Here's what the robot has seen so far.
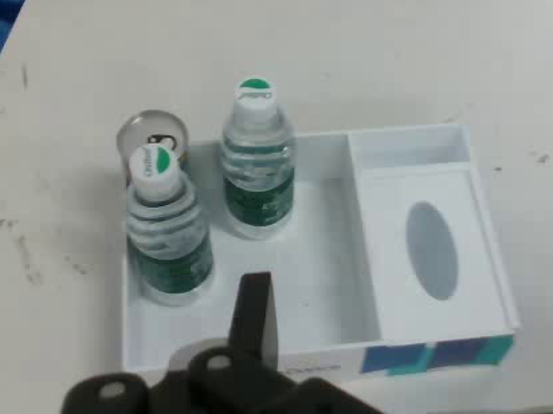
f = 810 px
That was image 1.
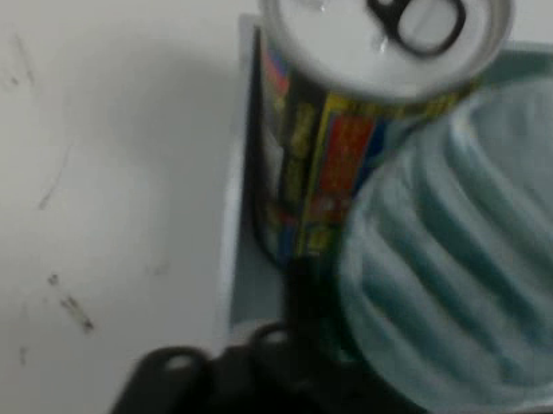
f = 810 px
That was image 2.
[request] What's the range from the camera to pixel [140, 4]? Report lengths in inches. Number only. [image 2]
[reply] 12.9
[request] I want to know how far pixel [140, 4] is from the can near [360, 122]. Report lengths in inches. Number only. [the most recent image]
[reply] 7.4
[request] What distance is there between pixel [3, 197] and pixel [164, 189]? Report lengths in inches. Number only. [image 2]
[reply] 2.2
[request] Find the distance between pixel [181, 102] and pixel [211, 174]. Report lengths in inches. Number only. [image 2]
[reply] 1.3
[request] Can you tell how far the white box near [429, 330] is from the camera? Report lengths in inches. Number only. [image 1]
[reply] 24.5
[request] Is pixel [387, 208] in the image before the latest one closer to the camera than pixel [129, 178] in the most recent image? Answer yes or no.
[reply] No
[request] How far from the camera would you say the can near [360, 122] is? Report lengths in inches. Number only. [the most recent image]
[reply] 6.5
